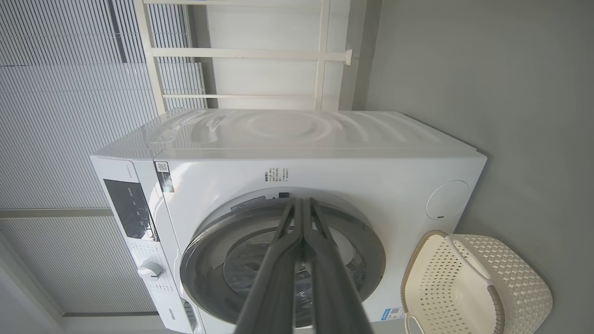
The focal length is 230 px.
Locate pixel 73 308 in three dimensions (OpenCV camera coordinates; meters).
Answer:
(-1.948, 1.262, 1.890)

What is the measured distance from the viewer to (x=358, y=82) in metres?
1.007

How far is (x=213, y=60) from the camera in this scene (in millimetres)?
1092

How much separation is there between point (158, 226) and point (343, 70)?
104.5 centimetres

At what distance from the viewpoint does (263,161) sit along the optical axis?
0.415 metres

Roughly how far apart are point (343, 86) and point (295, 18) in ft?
1.250

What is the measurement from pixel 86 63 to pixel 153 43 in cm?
40.2

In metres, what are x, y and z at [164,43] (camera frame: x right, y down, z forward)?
(-0.624, -0.598, 1.075)

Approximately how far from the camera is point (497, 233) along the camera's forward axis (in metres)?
0.445

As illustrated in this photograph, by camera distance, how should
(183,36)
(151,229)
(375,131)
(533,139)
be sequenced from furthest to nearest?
(183,36) > (375,131) > (151,229) > (533,139)

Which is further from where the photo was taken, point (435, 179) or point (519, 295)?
point (435, 179)

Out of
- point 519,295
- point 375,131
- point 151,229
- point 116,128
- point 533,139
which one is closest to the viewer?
point 519,295

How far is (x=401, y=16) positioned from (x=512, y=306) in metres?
0.856

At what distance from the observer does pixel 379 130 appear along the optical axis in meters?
0.582

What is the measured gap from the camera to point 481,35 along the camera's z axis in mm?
464

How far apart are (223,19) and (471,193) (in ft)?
3.738

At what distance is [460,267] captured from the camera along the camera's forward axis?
52.2 centimetres

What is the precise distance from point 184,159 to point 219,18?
89.9cm

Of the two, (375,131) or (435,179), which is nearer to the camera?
(435,179)

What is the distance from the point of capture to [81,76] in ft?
3.647

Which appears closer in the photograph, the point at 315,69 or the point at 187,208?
the point at 187,208

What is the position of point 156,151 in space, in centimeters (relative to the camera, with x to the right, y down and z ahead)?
(-26.0, -2.8, 42.7)

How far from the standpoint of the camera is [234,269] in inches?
20.32
